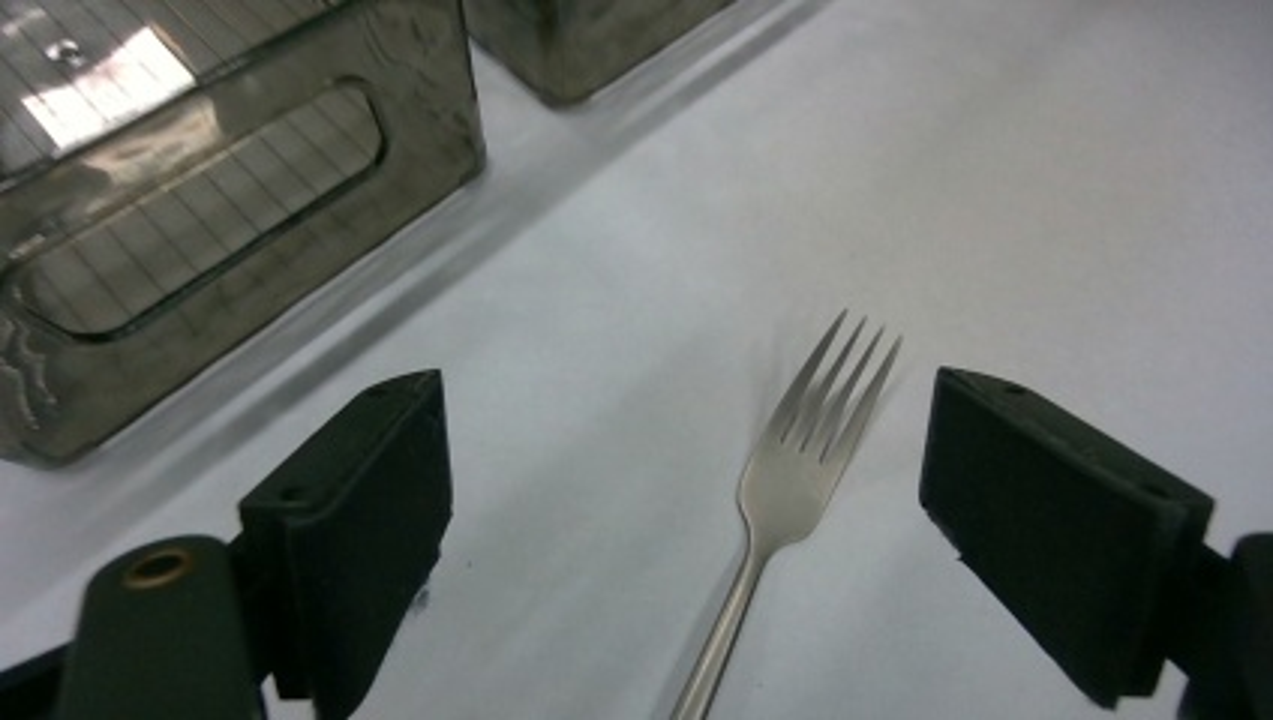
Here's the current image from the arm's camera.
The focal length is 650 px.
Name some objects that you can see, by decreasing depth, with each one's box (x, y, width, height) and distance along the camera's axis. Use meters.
- silver metal fork: [673, 312, 228, 408], 0.180 m
- transparent gray plastic bin: [0, 0, 483, 465], 0.130 m

